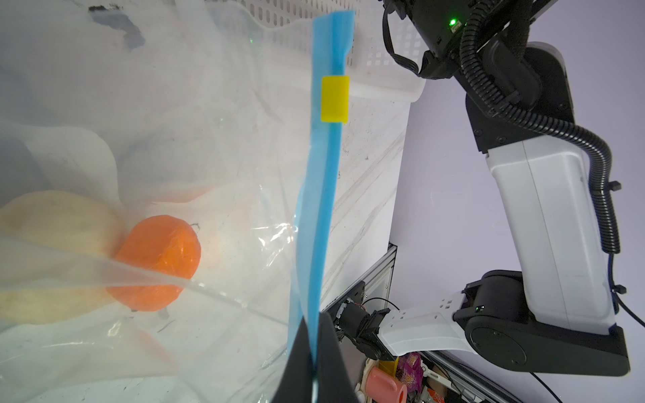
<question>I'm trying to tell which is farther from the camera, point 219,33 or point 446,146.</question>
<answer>point 446,146</answer>
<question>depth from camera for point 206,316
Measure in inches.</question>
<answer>11.1 inches</answer>
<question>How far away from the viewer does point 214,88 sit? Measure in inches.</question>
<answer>8.9 inches</answer>
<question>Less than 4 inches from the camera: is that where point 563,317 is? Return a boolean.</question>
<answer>false</answer>
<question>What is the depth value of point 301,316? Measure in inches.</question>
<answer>3.2 inches</answer>
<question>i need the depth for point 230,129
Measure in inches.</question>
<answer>9.7 inches</answer>
